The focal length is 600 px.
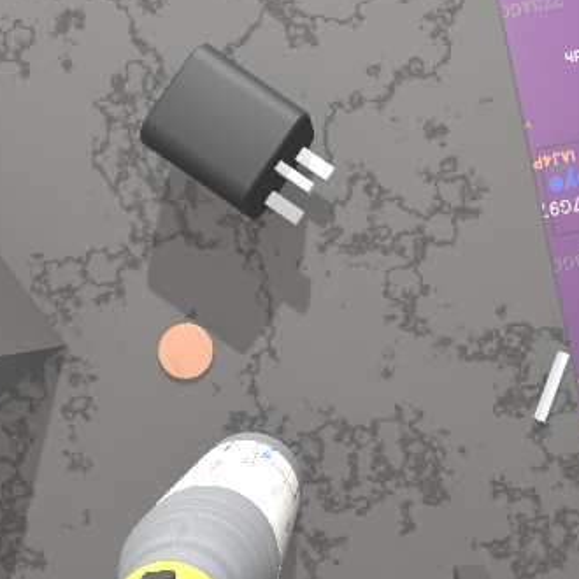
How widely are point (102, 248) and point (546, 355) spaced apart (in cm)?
19.7

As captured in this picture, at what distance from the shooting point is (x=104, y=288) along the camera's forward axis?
270 mm

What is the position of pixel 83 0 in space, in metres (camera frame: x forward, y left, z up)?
(0.273, 0.089, 0.126)

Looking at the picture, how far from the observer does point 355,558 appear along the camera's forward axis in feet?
0.838

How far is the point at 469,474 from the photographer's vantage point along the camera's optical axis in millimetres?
250

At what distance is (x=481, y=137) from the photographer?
251mm

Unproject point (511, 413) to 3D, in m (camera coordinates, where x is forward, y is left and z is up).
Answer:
(0.248, -0.095, -0.053)

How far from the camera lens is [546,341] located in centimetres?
24.6

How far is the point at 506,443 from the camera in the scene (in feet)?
0.814

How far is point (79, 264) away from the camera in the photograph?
0.272 metres

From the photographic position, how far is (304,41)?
26.1 centimetres
